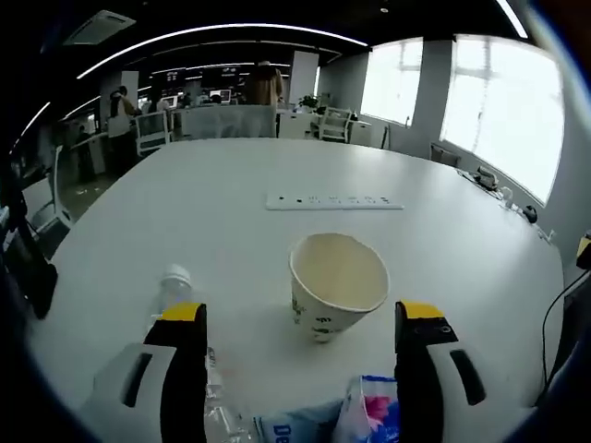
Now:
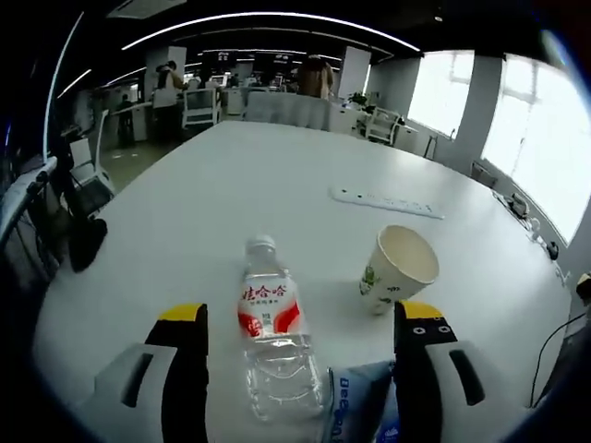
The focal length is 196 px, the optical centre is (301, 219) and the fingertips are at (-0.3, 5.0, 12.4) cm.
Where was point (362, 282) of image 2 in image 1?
[293, 309]
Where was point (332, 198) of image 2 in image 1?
[267, 209]
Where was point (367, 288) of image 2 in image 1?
[296, 317]
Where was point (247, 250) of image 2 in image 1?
[162, 283]
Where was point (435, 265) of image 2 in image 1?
[382, 276]
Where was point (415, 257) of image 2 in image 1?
[354, 270]
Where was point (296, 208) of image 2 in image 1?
[227, 226]
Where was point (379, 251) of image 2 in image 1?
[294, 277]
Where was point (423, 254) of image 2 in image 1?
[363, 264]
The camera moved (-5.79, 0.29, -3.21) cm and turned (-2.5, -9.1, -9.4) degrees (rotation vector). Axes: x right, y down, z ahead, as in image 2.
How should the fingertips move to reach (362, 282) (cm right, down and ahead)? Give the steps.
In image 1: (293, 309)
Lens distortion: too large to triangulate
Estimated depth ≈ 18.9 cm
Right of the camera ≈ 6.4 cm
Down from the camera ≈ 6.6 cm
Offset = (right, down, depth) - fingertips = (6.4, 6.6, 18.9) - (-0.3, 5.0, 12.4) = (6.7, 1.6, 6.5) cm
Would the fingertips close on that exact spot? no
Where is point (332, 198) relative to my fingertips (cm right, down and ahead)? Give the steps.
In image 1: (267, 209)
Lens distortion: small
With the camera's turn undone = (267, 209) rotated by (2.5, 9.1, 9.4) degrees = (301, 198)
Shift in x = 301 - 332 = -31 px
Pixels from centre = 301 - 301 = 0 px
Depth = (focal length · move right - pixels from centre · move ahead) / shift = (196 · (-5.79) - 0 · (-3.21)) / (-31) = (-1134.84 - 0) / (-31) = -1134.84 / (-31) = 36.6 cm
Right of the camera ≈ 6.0 cm
Down from the camera ≈ -3.8 cm
Offset = (right, down, depth) - fingertips = (6.0, -3.8, 36.6) - (-0.3, 5.0, 12.4) = (6.3, -8.8, 24.2) cm
Would the fingertips close on that exact spot? no
